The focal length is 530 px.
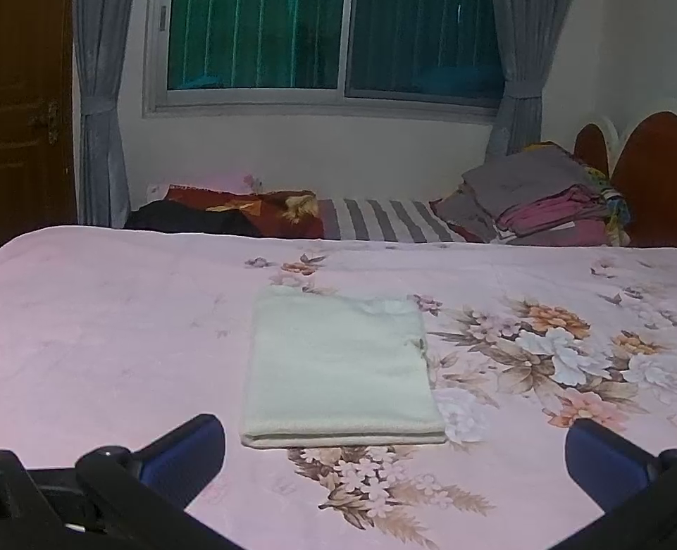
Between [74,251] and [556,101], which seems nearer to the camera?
[74,251]

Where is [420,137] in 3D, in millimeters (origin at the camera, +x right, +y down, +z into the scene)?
(362, -623, 2304)

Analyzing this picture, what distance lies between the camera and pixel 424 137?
90.70 inches

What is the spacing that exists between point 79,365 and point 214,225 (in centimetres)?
101.7

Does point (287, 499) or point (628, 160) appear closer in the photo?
point (287, 499)

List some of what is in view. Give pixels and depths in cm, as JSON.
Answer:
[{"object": "cream-white cloth garment", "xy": [339, 368], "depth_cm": 46.7}, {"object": "pink floral-printed bedsheet", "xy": [57, 326], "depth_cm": 58.5}]

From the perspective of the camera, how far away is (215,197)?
185.6 cm

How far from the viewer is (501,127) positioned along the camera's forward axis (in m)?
2.263

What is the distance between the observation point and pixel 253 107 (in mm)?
2207

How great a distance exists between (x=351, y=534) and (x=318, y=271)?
52.6 centimetres

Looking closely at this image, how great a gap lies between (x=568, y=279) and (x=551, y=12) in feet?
6.008

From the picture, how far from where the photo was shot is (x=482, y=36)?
7.252ft

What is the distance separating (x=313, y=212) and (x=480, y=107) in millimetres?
1117

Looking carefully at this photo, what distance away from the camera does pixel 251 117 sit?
221.3cm

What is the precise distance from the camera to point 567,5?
6.774 ft

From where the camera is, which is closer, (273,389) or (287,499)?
(287,499)

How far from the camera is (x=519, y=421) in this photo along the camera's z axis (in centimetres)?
43.9

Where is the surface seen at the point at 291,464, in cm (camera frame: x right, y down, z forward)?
(-3.9, 14.5, 38.6)
